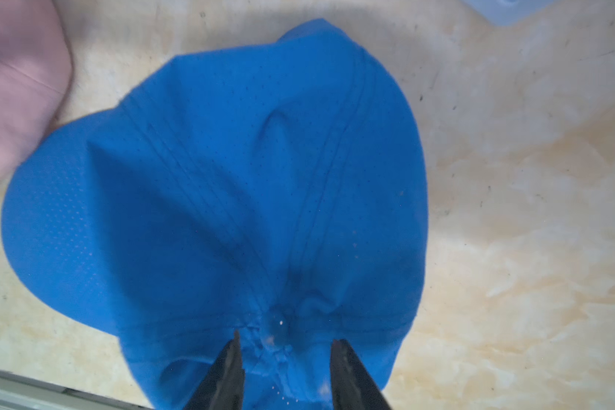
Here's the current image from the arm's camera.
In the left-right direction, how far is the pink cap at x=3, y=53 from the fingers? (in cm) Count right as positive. -14.0
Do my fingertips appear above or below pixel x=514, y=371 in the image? above
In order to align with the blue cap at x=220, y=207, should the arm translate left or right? left
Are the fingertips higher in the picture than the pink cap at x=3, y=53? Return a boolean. false
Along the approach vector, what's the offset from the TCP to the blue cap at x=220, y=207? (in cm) 2.8
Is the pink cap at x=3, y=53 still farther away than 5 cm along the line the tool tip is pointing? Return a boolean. true
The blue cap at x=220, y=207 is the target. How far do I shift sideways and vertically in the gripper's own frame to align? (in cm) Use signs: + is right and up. (-2.9, 4.0)
